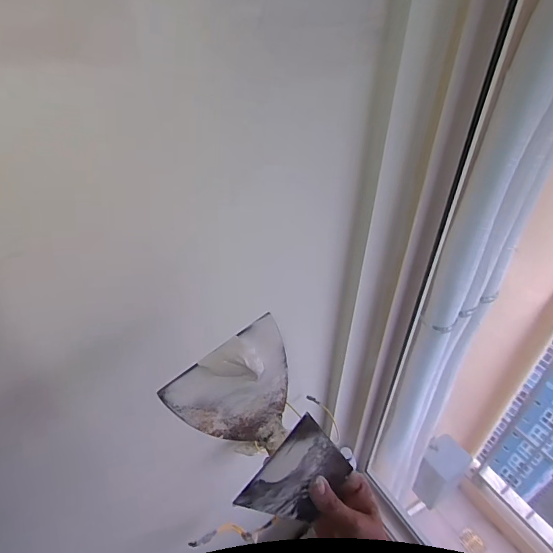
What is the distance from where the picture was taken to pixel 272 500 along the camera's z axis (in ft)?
1.343

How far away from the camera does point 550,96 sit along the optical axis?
1.781ft

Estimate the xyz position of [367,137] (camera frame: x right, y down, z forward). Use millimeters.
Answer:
(114, -175, 513)

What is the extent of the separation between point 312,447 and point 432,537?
5.962ft

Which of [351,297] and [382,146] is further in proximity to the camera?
[351,297]

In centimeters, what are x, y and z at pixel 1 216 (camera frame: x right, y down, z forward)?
(-24.1, -5.3, 35.6)

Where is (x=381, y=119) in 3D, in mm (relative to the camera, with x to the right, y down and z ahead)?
(126, -189, 489)

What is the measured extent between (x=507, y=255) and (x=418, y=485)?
1121 millimetres

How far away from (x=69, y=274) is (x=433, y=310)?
0.624 m

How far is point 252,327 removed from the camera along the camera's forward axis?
45.3cm

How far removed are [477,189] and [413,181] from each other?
0.136m

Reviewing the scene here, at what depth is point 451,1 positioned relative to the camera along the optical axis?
0.434 m

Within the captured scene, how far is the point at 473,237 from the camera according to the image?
2.217 feet

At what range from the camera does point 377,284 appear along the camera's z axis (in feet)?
2.235

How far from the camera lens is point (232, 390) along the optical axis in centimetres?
43.6

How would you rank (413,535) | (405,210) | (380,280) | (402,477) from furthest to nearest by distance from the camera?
1. (402,477)
2. (413,535)
3. (380,280)
4. (405,210)

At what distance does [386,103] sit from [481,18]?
0.411 ft

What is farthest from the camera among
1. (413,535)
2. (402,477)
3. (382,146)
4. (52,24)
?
(402,477)

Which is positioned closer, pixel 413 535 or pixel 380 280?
pixel 380 280

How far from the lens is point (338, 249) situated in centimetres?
63.0

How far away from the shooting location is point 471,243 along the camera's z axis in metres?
0.682

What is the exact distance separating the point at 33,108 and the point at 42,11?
0.070 metres

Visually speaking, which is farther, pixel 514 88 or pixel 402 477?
pixel 402 477
